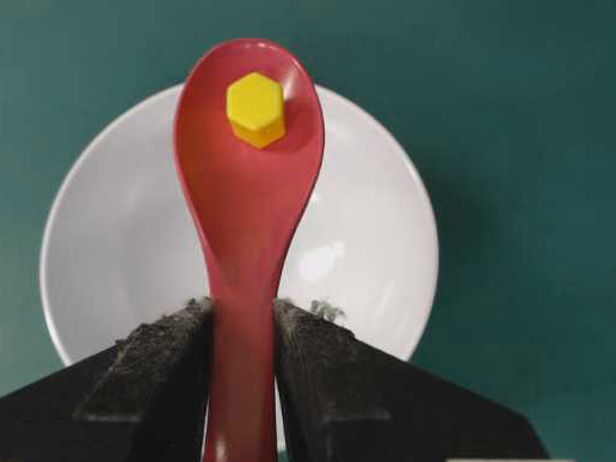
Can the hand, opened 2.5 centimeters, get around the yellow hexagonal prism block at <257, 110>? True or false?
True
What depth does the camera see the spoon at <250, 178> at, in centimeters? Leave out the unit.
17.6
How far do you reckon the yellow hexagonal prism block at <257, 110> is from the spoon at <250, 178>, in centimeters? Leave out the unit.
1.5
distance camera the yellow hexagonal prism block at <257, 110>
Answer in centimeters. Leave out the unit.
17.5
